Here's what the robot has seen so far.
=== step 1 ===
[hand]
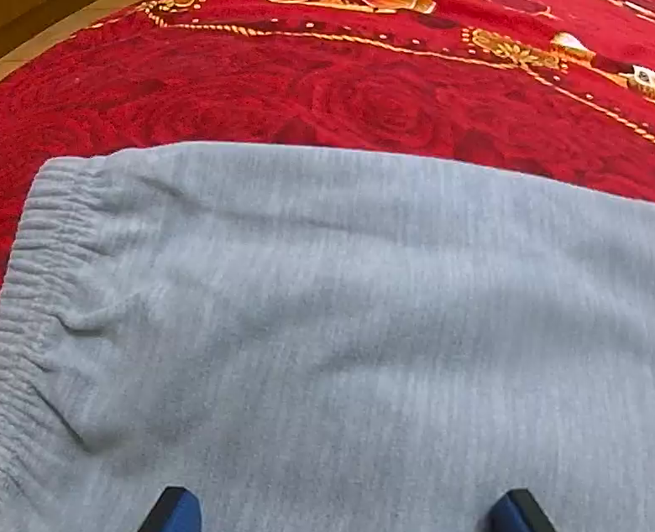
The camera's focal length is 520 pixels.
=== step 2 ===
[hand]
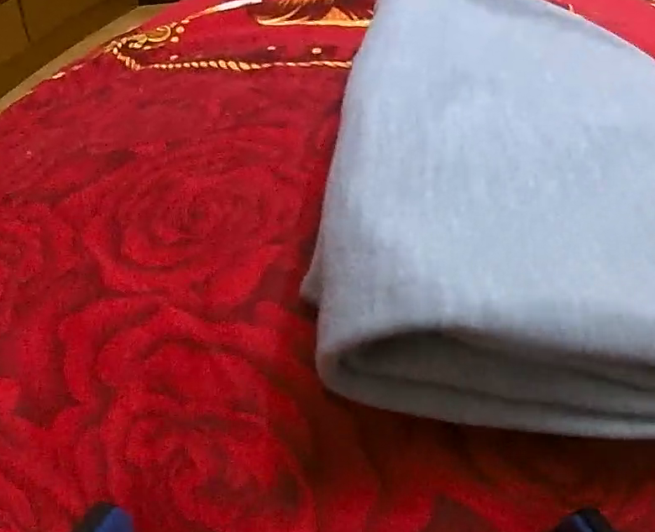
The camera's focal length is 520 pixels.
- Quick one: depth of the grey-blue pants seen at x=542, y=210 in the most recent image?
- 10.9 cm, roughly.
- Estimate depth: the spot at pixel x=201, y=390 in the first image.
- Maybe 12.7 cm.
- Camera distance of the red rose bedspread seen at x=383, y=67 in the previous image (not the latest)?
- Estimated at 28.5 cm.
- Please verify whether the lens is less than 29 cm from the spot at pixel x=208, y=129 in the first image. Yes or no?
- Yes.
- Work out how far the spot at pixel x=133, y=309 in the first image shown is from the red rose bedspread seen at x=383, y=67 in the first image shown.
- Somewhere around 21.4 cm.
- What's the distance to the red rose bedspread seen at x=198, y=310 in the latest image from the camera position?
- Estimated at 12.8 cm.
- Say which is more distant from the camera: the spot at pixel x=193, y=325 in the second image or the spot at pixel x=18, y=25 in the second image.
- The farther one is the spot at pixel x=18, y=25 in the second image.
